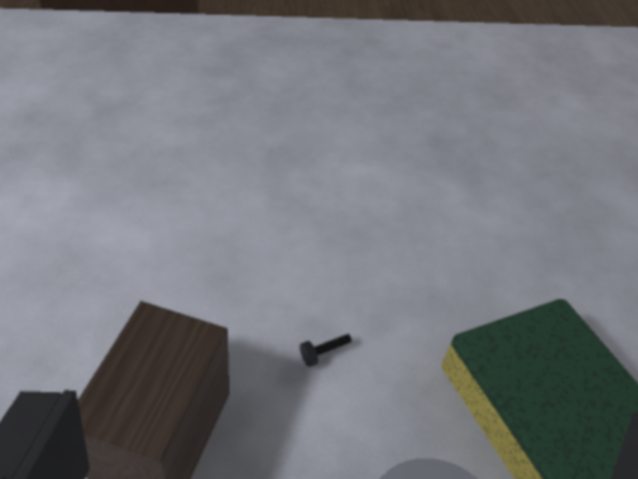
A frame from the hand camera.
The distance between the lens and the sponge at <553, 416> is 10 in.
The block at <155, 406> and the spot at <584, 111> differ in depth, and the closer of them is the block at <155, 406>.
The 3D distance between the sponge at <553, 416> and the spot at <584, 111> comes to 11 in.
